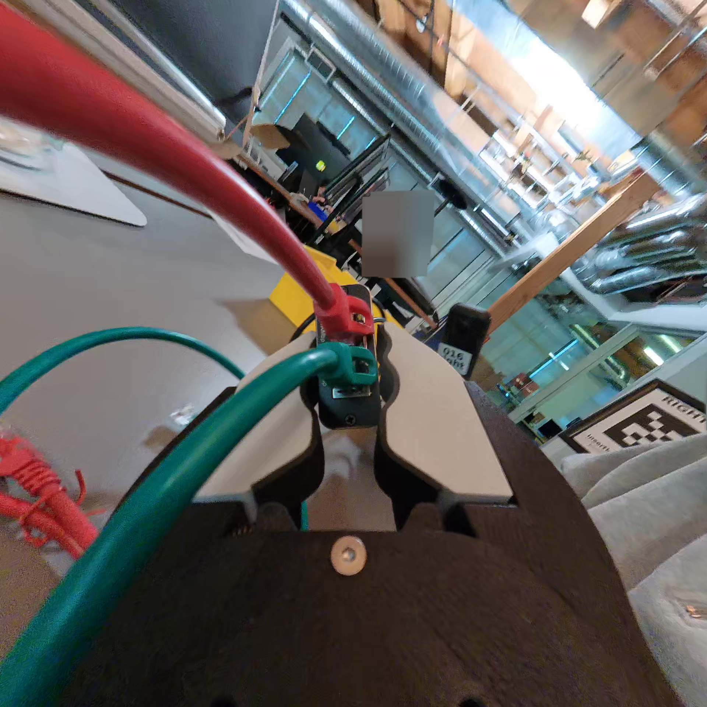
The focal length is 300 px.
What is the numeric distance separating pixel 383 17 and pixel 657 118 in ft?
13.57

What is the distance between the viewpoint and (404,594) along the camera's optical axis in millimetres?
45

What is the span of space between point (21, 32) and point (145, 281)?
1.009 feet

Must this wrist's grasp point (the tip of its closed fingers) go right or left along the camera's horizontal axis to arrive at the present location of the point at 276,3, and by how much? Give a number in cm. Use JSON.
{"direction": "left", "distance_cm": 8.6}

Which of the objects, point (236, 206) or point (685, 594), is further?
point (685, 594)

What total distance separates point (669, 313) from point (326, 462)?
167.74 inches

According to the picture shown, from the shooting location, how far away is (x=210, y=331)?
30.0 centimetres

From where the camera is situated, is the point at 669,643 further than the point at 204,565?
Yes

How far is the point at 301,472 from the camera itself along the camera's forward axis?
7.0 centimetres

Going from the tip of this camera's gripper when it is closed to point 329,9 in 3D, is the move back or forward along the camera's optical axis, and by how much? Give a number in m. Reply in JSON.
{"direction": "forward", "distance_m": 4.043}

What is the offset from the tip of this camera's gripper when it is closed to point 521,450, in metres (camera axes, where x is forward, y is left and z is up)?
(-0.072, -0.042, -0.033)

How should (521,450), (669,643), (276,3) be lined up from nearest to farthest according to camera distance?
(521,450)
(669,643)
(276,3)

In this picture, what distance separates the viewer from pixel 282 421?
8.1 cm

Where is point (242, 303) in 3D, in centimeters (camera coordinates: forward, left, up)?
(40.3, 15.1, 6.8)

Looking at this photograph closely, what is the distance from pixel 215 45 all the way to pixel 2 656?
43.2 cm

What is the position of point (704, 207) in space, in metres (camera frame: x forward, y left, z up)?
(1.814, -2.145, 0.890)

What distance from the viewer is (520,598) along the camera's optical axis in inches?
1.77

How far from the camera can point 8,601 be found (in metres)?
0.10

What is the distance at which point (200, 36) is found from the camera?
0.877 ft

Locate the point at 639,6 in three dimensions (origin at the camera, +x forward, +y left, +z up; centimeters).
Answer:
(216.0, -208.5, 253.0)

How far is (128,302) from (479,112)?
19.044 ft

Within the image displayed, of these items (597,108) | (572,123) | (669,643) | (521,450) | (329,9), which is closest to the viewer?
(521,450)

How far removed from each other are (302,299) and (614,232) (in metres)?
3.34

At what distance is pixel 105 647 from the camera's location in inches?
1.61

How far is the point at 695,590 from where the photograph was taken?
23.6 cm

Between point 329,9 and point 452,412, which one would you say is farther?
point 329,9

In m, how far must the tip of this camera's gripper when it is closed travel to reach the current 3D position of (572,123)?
3.15
